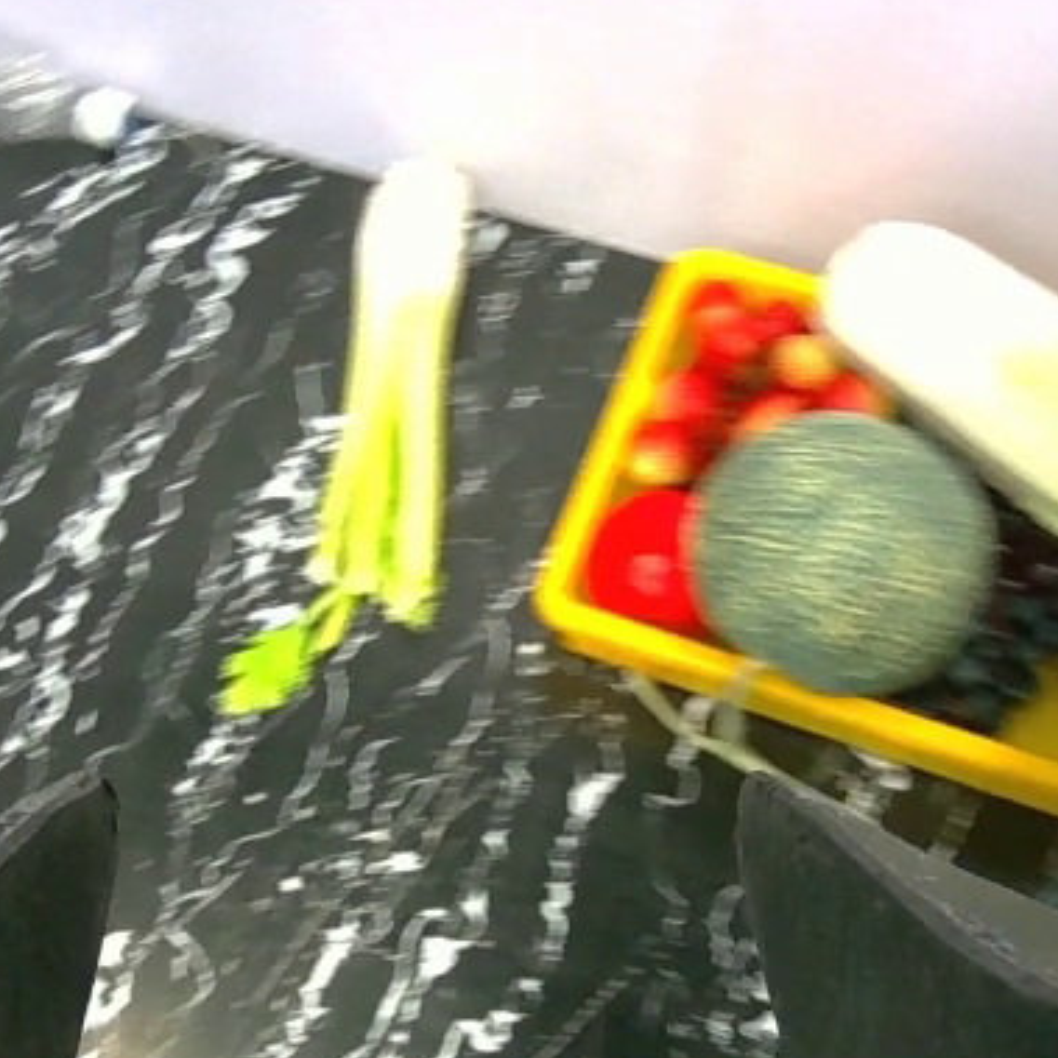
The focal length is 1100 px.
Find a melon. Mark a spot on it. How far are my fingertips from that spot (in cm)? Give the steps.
Where the fingertips would meet: pixel (430, 808), depth ≈ 14.9 cm
Melon: pixel (838, 540), depth ≈ 41.1 cm
Forward = object depth - fingertip depth = 41.1 - 14.9 = 26.2 cm
Right of the fingertips ≈ 15.1 cm
Down from the fingertips ≈ -6.7 cm
Straight-line distance = sqrt(forward^2 + right^2 + down^2) = sqrt(26.2^2 + 15.1^2 + (-6.7)^2) = 31.0 cm
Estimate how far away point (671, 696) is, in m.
0.56
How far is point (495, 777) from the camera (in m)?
0.55
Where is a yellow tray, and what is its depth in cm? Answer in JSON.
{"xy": [1042, 766], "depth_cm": 48.1}
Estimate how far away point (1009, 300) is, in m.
0.48
